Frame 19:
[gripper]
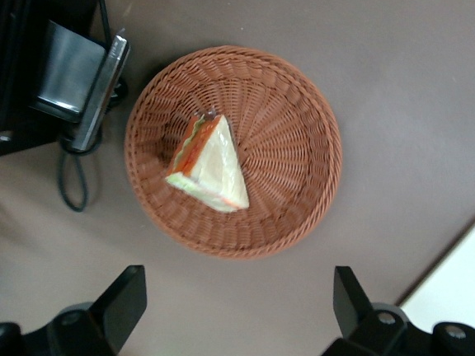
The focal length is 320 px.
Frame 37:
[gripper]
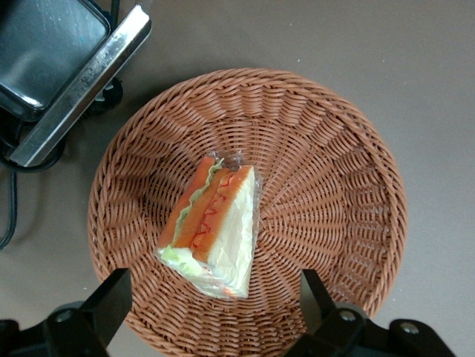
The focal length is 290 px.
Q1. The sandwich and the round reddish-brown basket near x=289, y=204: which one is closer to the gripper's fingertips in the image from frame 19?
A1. sandwich

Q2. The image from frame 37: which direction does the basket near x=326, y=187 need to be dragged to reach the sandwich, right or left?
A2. left

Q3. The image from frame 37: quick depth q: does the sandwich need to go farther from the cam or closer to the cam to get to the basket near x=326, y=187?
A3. farther

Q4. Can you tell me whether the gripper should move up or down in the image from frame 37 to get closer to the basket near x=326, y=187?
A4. up

